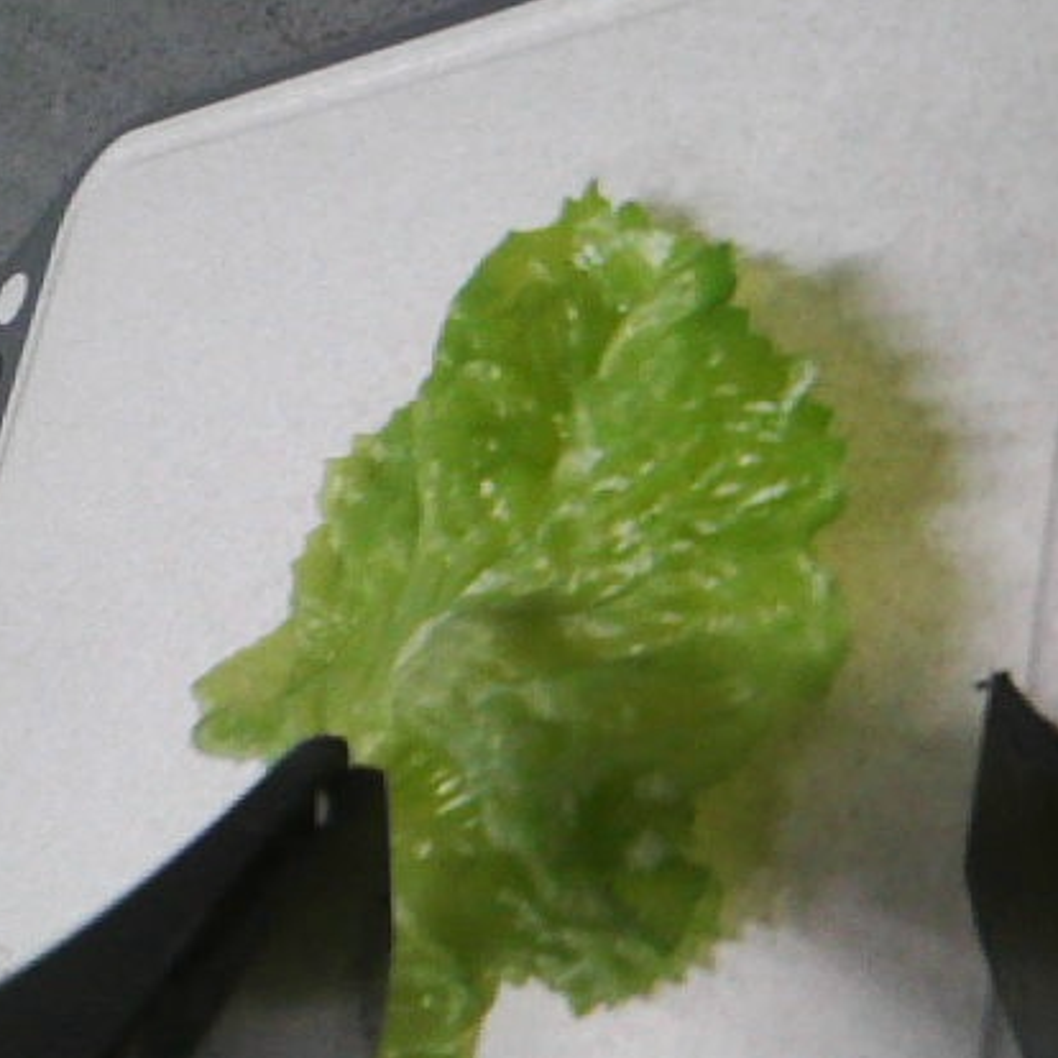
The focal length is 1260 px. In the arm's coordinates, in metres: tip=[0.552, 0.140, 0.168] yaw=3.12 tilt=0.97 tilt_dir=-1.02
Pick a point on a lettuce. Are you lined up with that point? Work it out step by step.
Lettuce: pixel (566, 604)
Going straight down, the gripper lands at: (896, 856)
Offset right in the picture ≈ -0.027 m
Offset up in the picture ≈ 0.030 m
Picture right, in the arm's axes = (cos(yaw), sin(yaw)) = (cos(3.12), sin(3.12)) = (-1.000, 0.022)
Picture up, in the arm's axes = (-sin(yaw), cos(yaw)) = (-0.022, -1.000)
Move = offset right × picture right + offset up × picture up = -0.027 × (-1.000, 0.022) + 0.030 × (-0.022, -1.000) = (0.026, -0.031) m
Goal = tip + move = (0.552, 0.140) + (0.026, -0.031) = (0.578, 0.109) m
Length of the move = √(0.026² + (-0.031)²) = 0.040 m
Lined up (within 0.02 m)? 0.040 ≥ 0.02, so no
